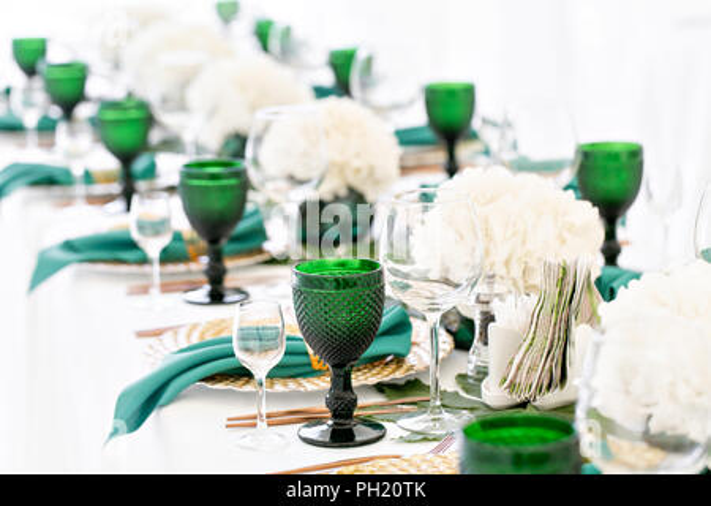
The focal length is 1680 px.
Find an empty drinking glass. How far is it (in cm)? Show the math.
Location: (259, 361)
Opposite edges: (258, 301), (263, 449)
Size in the image = √((263 - 258)² + (449 - 301)²) = 148 px
Physical size ≈ 13.7 cm
Depth = focal length · physical size / size in the image = 1680 · 13.7 / 148 = 155.5 cm
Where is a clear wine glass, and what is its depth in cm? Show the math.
Location: (430, 274)
Opposite edges: (430, 188), (433, 432)
Size in the image = √((433 - 430)² + (432 - 188)²) = 244 px
Physical size ≈ 22.7 cm
Depth = focal length · physical size / size in the image = 1680 · 22.7 / 244 = 156.3 cm
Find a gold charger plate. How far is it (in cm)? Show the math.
Location: (300, 385)
Opposite edges: (146, 353), (446, 356)
Size in the image = √((446 - 146)² + (356 - 353)²) = 300 px
Physical size ≈ 31.1 cm
Depth = focal length · physical size / size in the image = 1680 · 31.1 / 300 = 174.2 cm
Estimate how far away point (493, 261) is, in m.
1.67
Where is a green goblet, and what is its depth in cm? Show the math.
Location: (338, 339)
Opposite edges: (337, 260), (342, 446)
Size in the image = √((342 - 337)² + (446 - 260)²) = 186 px
Physical size ≈ 17.2 cm
Depth = focal length · physical size / size in the image = 1680 · 17.2 / 186 = 155.4 cm
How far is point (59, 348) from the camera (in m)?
2.09
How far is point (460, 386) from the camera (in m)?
1.68
